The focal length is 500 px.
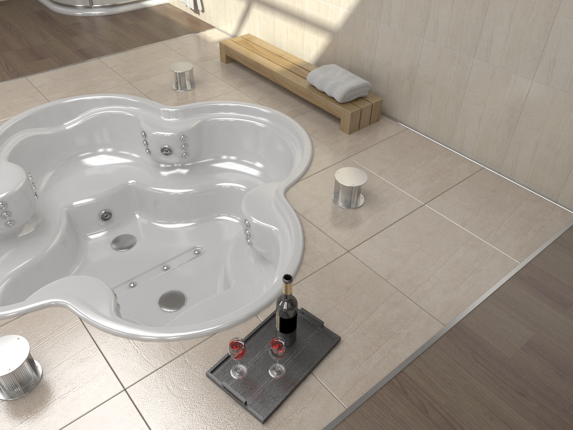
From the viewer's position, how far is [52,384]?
62.1 inches

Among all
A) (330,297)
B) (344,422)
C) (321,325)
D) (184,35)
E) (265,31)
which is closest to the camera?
(344,422)

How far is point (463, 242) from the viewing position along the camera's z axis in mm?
2121

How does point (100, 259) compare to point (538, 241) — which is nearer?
point (538, 241)

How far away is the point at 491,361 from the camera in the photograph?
1.67 m

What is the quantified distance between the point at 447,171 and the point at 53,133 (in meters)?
2.29

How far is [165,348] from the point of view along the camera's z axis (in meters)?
1.69

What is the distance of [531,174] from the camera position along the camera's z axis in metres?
2.39

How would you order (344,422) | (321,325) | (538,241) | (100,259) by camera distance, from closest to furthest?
(344,422)
(321,325)
(538,241)
(100,259)

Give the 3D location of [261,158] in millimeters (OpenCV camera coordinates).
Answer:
(-156, -352, 3105)

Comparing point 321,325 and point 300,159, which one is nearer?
point 321,325

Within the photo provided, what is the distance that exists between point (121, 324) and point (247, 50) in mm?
2203

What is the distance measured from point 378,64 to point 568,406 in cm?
199

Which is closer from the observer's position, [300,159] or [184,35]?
[300,159]

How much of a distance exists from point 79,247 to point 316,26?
6.50 feet

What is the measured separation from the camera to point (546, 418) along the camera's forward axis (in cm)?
152

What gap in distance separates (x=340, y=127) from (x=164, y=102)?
43.0 inches

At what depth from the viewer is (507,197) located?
7.77 feet

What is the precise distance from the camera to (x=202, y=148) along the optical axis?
309 centimetres

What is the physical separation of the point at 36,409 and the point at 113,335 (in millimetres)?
317

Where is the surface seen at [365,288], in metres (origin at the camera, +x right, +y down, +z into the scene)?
(0.30, 0.28, 1.91)

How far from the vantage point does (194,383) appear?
1.59 metres

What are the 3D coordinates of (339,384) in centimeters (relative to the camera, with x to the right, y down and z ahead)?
(17, 55, 160)
